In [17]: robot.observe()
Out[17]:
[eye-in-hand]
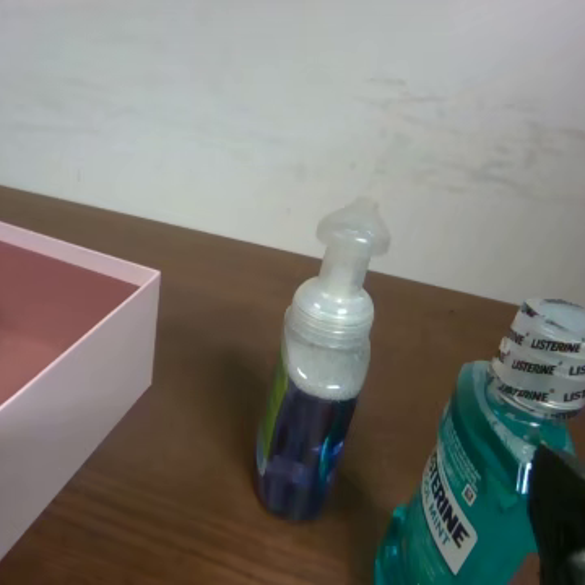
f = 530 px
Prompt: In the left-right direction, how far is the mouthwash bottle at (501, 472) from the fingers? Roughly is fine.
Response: Right: 4 inches.

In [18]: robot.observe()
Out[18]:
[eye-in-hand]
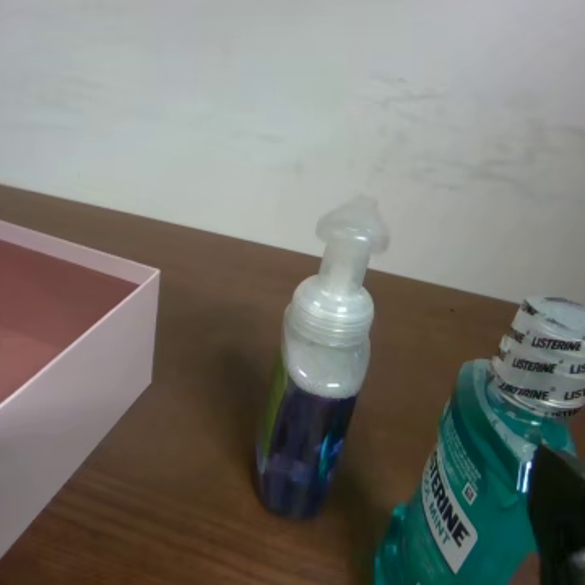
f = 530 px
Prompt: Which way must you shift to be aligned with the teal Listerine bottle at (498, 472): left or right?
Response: Right.

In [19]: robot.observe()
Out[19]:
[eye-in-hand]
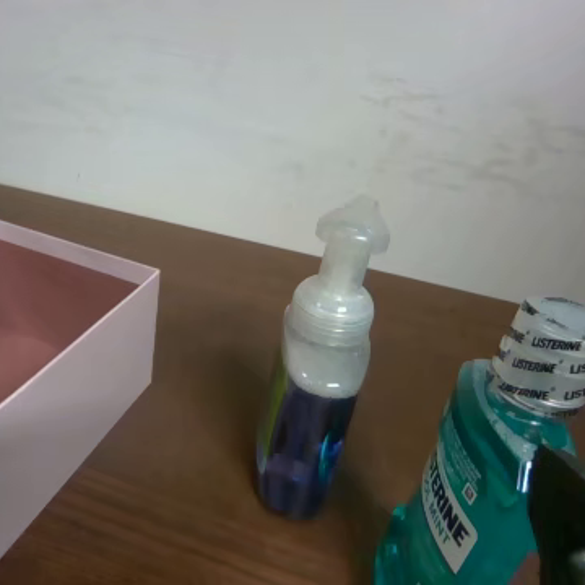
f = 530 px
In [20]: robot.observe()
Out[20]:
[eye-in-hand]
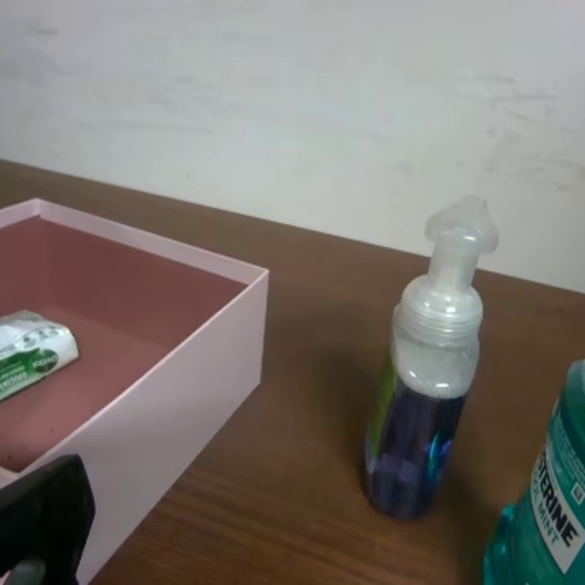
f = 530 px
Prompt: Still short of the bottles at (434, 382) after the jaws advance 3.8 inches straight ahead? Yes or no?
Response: Yes.

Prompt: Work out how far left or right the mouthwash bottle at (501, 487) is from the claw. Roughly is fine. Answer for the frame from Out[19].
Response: Right: 4 inches.

